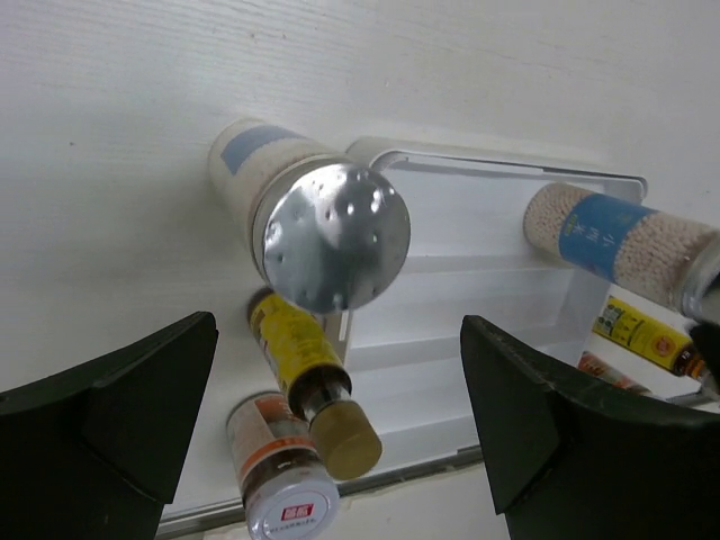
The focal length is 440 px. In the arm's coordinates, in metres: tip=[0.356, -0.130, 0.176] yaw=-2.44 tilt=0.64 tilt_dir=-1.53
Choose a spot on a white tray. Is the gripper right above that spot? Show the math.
White tray: at (470, 263)
Where the gripper would land: (320, 305)
Offset right in the image ≈ 0.186 m
Offset up in the image ≈ -0.063 m (measured parallel to the ground, though from here the point appears above the landing spot)
Image right, in the arm's axes = (cos(yaw), sin(yaw)) = (cos(-2.44), sin(-2.44)) = (-0.764, -0.645)
Image up, in the arm's axes = (-sin(yaw), cos(yaw)) = (0.645, -0.764)
Move = offset right · image right + offset up · image up = 0.186 · (-0.764, -0.645) + (-0.063) · (0.645, -0.764) = (-0.183, -0.072) m
New position = tip + move = (0.356, -0.130) + (-0.183, -0.072) = (0.173, -0.202) m
Length of the move = √((-0.183)² + (-0.072)²) = 0.197 m
Lined up (within 0.02 m)? 0.197 ≥ 0.02, so no
